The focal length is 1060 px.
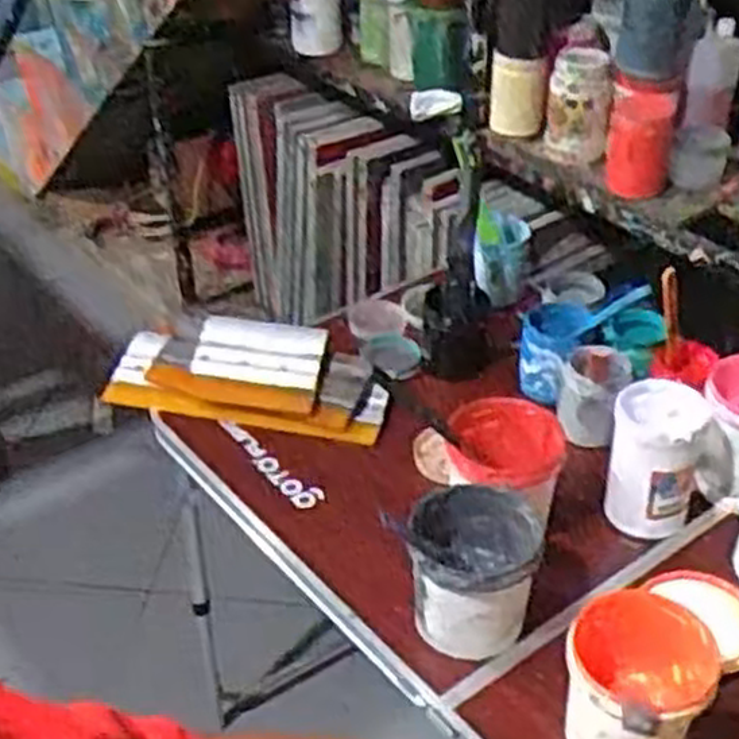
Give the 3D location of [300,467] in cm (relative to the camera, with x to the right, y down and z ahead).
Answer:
(-8.3, 11.7, 127.0)

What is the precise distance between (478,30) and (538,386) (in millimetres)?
629

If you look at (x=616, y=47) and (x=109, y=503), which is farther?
(x=109, y=503)

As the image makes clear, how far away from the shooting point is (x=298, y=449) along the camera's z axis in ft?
4.17

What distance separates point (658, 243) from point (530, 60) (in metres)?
0.35

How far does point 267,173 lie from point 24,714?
1.94 metres

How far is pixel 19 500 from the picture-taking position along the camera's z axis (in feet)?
6.93

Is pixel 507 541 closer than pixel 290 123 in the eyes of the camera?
Yes

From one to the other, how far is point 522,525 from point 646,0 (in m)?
0.98

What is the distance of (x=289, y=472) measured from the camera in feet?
4.07

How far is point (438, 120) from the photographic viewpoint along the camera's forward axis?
1843 mm

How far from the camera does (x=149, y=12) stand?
2.09 metres

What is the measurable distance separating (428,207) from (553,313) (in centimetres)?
55.9

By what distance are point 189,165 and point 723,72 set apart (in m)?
1.21

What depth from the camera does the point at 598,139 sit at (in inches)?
64.00

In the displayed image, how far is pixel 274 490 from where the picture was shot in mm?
1216

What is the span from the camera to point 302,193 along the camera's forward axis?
85.13 inches

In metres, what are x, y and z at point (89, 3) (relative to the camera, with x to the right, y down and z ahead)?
(-0.590, -0.773, 2.297)

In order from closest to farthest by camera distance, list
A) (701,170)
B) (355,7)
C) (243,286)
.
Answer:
(701,170), (355,7), (243,286)

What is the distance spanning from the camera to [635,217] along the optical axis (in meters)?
1.58

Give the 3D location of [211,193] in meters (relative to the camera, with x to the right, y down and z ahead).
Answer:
(-0.381, -0.424, 2.595)

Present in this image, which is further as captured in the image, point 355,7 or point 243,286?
point 243,286

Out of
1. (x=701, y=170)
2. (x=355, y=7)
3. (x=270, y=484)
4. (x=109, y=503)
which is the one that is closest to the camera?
(x=270, y=484)
